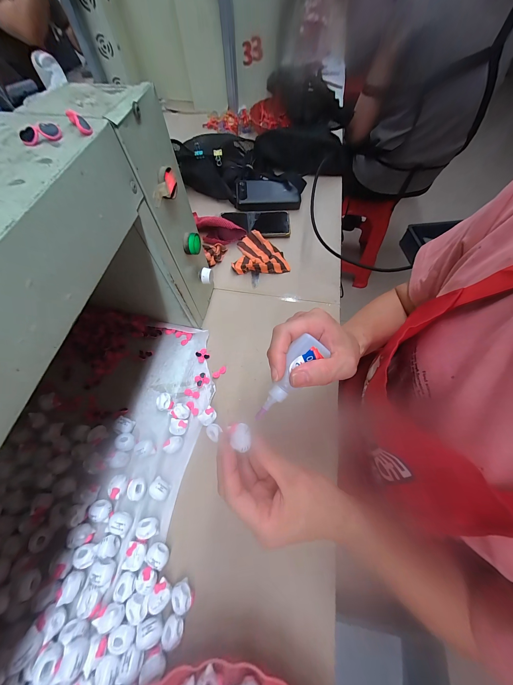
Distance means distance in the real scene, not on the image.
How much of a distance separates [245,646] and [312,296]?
482 millimetres

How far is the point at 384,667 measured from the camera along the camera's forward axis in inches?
29.26

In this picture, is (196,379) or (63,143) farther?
(196,379)

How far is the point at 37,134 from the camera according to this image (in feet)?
0.496

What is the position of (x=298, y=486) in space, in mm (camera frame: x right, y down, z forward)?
(35, 120, 193)

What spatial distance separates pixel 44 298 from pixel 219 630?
0.372m

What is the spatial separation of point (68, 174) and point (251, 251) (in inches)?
14.73

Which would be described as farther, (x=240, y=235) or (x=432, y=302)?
(x=240, y=235)

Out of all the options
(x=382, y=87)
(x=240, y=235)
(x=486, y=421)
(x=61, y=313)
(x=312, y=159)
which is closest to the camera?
(x=61, y=313)

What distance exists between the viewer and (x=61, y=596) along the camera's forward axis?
24.3cm

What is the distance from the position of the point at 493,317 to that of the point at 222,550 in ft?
1.242

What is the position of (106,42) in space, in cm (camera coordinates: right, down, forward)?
(-44.8, -89.8, 69.0)

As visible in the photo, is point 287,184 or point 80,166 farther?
point 287,184

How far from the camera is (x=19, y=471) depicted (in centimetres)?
30.1

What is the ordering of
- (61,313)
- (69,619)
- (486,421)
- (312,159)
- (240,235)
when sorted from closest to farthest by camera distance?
(61,313), (486,421), (69,619), (240,235), (312,159)

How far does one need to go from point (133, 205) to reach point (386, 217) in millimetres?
1196

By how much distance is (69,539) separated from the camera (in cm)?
26.0

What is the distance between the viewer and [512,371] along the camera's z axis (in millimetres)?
167

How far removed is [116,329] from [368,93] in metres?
0.999

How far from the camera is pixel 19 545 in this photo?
271 millimetres

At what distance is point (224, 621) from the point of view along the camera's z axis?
0.258 m

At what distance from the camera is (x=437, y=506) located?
201mm

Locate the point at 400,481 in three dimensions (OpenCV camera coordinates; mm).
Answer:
(151, 146, 242)
